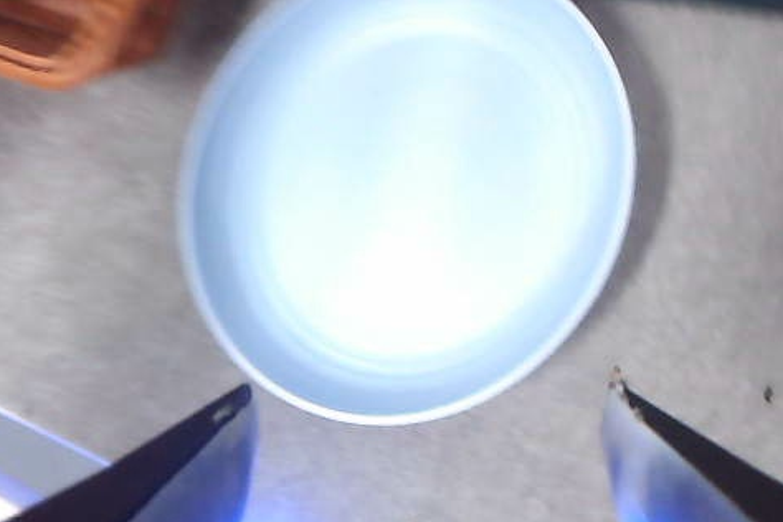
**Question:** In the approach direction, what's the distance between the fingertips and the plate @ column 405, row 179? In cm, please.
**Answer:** Around 20.6 cm to go.

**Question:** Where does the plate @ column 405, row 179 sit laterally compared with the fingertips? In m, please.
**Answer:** 0.011 m left, roughly.

